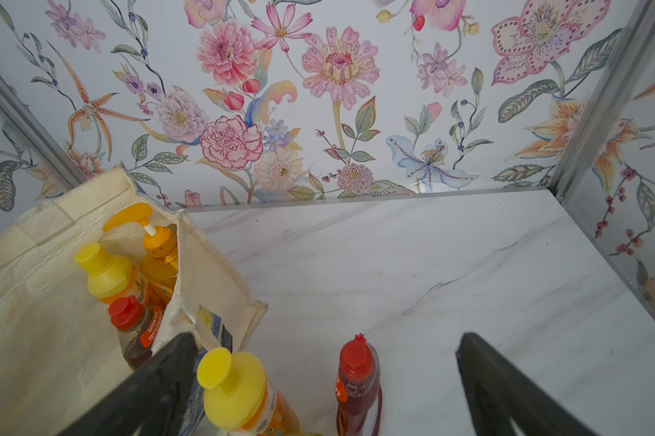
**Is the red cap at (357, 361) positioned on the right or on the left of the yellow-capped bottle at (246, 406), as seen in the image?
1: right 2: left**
1

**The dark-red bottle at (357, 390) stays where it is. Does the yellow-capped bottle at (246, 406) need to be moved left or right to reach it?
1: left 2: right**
2

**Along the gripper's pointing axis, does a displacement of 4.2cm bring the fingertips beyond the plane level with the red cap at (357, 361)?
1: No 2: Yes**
1

